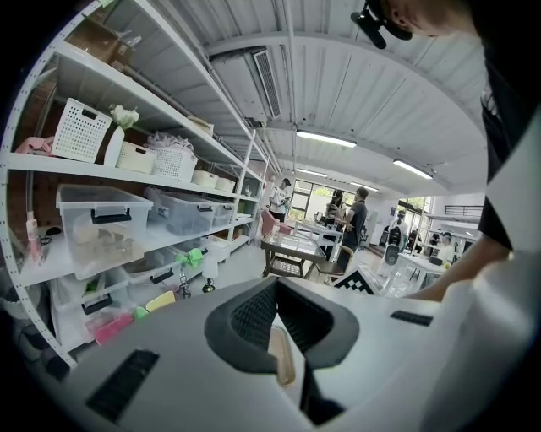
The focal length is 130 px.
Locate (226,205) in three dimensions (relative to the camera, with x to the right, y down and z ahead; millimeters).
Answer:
(-519, -112, 1399)

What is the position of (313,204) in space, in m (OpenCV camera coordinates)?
(1.541, -0.412, 4.752)

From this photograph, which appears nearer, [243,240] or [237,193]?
[237,193]

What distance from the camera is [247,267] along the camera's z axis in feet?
6.022

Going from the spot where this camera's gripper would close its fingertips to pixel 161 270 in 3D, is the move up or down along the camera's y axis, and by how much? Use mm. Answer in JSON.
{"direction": "down", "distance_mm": 297}

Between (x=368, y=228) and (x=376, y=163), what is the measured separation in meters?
3.337

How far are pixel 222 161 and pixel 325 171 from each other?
382.4 cm

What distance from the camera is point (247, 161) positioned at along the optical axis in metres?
1.697

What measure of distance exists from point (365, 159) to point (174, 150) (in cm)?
410.4

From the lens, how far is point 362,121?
68.76 inches

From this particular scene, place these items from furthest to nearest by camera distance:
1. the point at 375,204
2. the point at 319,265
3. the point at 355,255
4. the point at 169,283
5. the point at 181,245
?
1. the point at 375,204
2. the point at 355,255
3. the point at 319,265
4. the point at 181,245
5. the point at 169,283

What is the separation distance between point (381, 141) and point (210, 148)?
3.202m

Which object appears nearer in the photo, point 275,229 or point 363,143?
point 275,229

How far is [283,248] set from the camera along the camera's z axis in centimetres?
111.7

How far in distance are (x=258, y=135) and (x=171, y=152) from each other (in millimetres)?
2496

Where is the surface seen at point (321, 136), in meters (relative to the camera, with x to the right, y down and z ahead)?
(0.907, -1.477, 2.077)

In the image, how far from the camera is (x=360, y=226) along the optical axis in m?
1.669

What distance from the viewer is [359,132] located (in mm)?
2041

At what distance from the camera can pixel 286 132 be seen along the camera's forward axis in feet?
9.431

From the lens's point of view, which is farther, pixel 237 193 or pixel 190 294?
pixel 237 193

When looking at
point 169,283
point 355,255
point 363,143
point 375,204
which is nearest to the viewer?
point 169,283

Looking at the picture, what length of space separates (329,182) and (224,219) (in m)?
4.420

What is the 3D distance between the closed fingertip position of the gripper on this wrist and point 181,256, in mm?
1005

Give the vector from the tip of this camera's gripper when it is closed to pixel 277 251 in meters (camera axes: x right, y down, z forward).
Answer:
(0.036, 0.269, 1.015)

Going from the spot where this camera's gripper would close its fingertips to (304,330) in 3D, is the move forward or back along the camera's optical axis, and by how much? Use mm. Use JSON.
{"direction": "back", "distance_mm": 47}

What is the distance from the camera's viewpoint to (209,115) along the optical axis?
3.778ft

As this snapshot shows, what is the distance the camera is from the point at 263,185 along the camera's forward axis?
2857 mm
